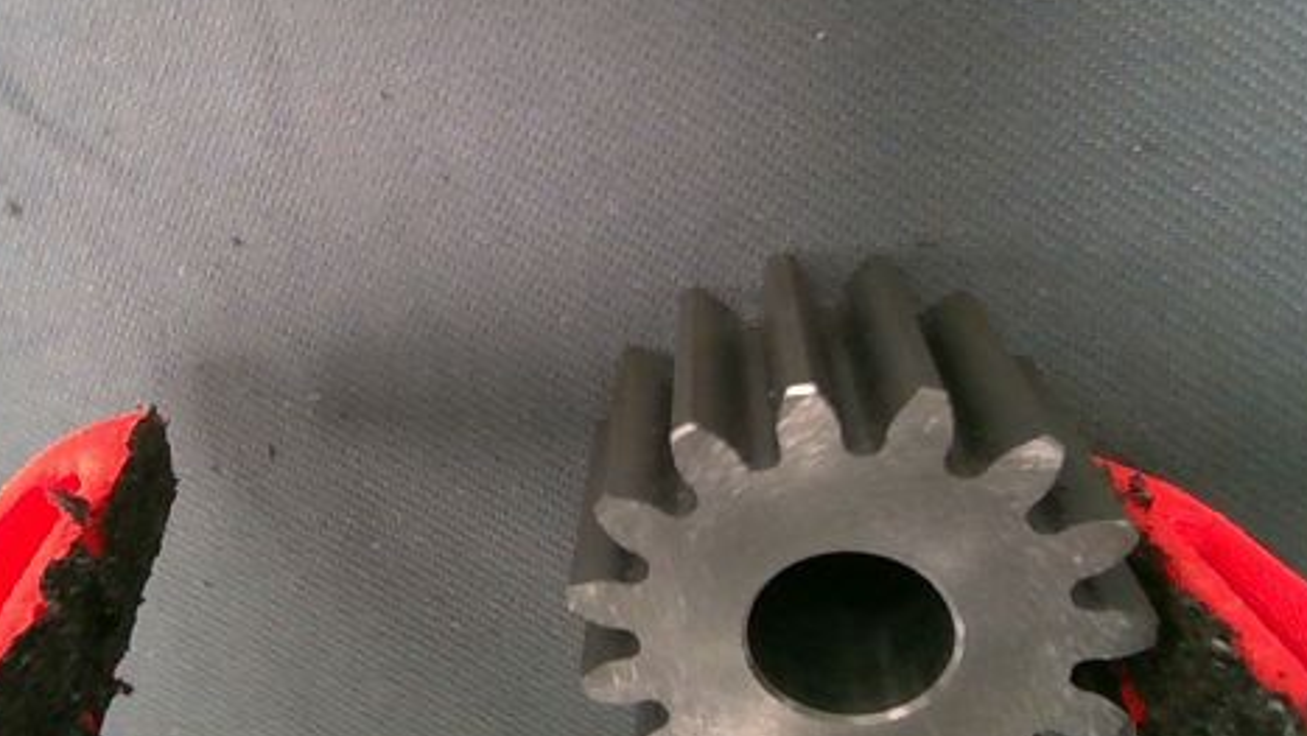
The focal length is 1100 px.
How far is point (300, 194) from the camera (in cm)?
10.4
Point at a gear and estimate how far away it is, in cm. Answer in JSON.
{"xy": [846, 577], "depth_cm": 9.5}
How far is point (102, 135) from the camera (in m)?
0.106
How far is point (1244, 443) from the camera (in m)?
0.098
